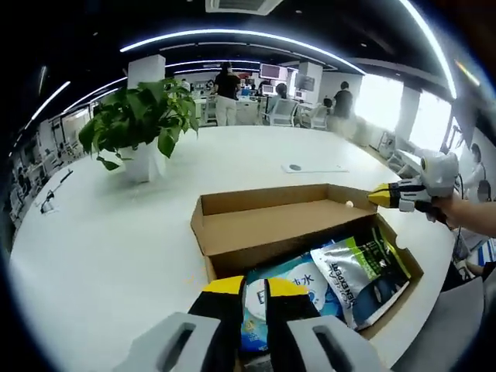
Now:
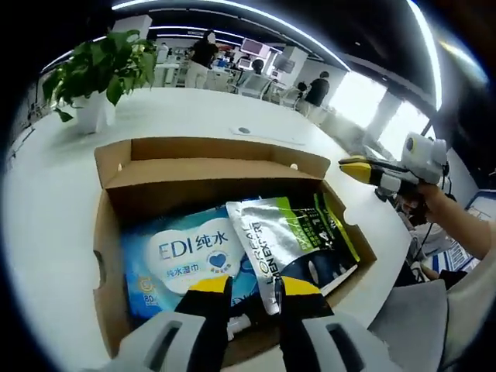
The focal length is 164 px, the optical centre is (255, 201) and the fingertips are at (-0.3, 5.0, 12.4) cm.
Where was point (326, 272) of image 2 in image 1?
[386, 292]
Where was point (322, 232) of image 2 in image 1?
[381, 260]
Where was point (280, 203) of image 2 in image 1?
[349, 243]
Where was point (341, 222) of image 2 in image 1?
[394, 247]
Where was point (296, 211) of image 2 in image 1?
[361, 247]
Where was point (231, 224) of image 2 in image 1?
[316, 268]
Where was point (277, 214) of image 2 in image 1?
[348, 253]
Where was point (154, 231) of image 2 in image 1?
[250, 280]
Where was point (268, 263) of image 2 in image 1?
[346, 293]
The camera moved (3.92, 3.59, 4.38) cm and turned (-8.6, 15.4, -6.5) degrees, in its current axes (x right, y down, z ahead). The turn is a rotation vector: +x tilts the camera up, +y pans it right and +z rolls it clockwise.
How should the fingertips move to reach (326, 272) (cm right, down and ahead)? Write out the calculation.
In image 1: (386, 292)
Lens distortion: too large to triangulate
Depth by eye ~ 15.5 cm
Right of the camera ~ 7.7 cm
Down from the camera ~ 7.7 cm
From the fingertips = (right, down, depth) - fingertips = (7.7, 7.7, 15.5) - (-0.3, 5.0, 12.4) = (8.0, 2.7, 3.1) cm
Would closing now pinch that exact spot? no
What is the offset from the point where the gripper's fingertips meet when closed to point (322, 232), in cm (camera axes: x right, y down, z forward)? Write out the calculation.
In image 1: (381, 260)
Lens distortion: too large to triangulate
Depth by eye ~ 18.9 cm
Right of the camera ~ 8.2 cm
Down from the camera ~ 3.8 cm
From the fingertips = (right, down, depth) - fingertips = (8.2, 3.8, 18.9) - (-0.3, 5.0, 12.4) = (8.5, -1.2, 6.5) cm
Would closing now pinch that exact spot? no
